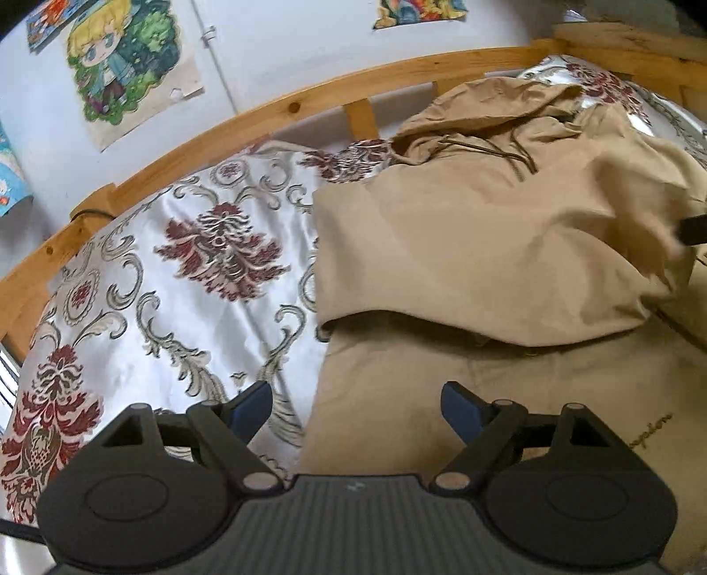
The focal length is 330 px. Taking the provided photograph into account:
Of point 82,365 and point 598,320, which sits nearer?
point 598,320

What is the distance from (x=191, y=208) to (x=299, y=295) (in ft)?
0.70

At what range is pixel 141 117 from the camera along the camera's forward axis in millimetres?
462

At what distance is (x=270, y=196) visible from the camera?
1.462 feet

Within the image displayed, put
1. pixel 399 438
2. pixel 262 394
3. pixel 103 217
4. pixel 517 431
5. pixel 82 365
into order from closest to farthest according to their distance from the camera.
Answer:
pixel 517 431 < pixel 262 394 < pixel 399 438 < pixel 82 365 < pixel 103 217

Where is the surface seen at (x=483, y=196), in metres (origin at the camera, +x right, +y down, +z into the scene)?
(0.149, -0.131, 0.356)

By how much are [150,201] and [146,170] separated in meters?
0.16

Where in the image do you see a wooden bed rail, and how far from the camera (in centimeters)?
(274, 115), 49.2 centimeters

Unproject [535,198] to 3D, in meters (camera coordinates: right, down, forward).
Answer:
(0.200, -0.122, 0.320)

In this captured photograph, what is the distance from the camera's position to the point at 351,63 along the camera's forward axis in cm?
51.8

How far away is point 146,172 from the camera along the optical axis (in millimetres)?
477

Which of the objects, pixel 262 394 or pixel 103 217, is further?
pixel 103 217

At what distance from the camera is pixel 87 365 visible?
8.75 inches

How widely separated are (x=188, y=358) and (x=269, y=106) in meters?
0.45

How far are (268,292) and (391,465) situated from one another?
8.97 inches

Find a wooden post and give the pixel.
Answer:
[627,44]

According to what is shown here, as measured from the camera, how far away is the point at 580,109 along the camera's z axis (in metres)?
0.36

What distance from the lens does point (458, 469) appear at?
0.07 meters

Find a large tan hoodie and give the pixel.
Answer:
(477,247)

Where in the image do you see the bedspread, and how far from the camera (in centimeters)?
(176, 283), 30.0 centimeters

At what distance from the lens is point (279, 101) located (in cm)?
47.9
